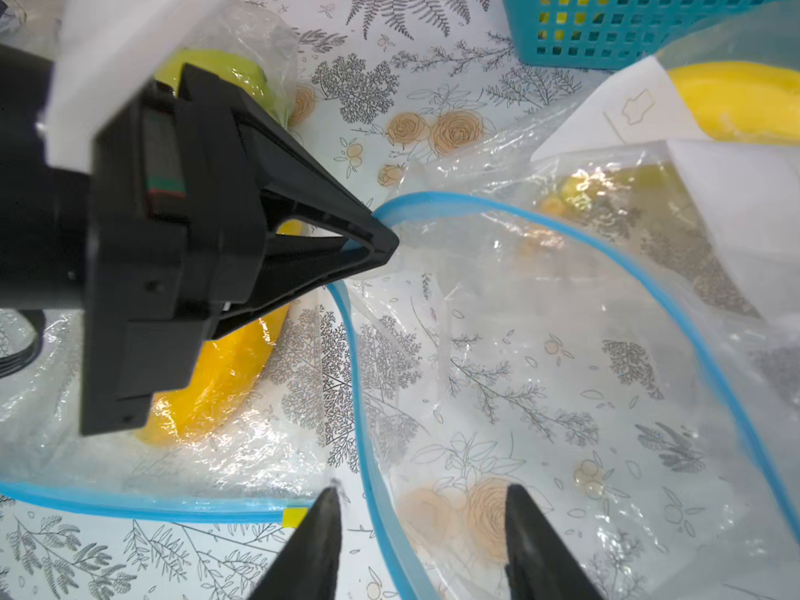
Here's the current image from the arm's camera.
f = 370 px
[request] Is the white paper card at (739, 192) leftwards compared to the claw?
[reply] No.
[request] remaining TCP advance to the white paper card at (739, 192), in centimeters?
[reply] 5
